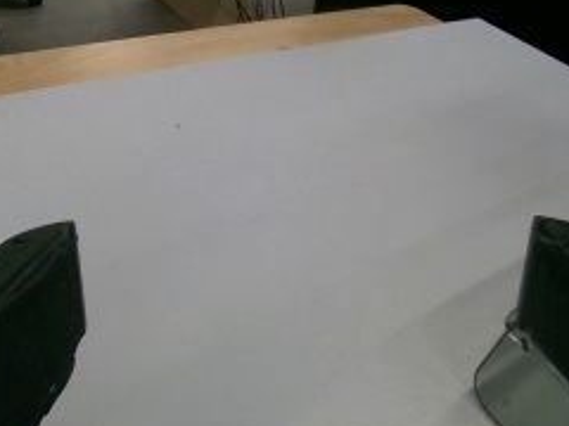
- Identify whichever of the point at (266, 150) and the point at (100, 211) lies farther from the camera.
- the point at (266, 150)
- I'm wondering how far the point at (100, 211) is from the point at (387, 67). Use cm.
- roughly 30.5 centimetres
- dist the point at (328, 57) to the point at (55, 107) in cm?
- roughly 24.1 centimetres
- Range to the point at (55, 107) in cm?
- roughly 33.2 centimetres
- So is the point at (328, 57) further from the camera than 20 centimetres, would you say?
- yep
- what is distance of the point at (387, 67) to the camera
Use cm.
- roughly 47.0 centimetres
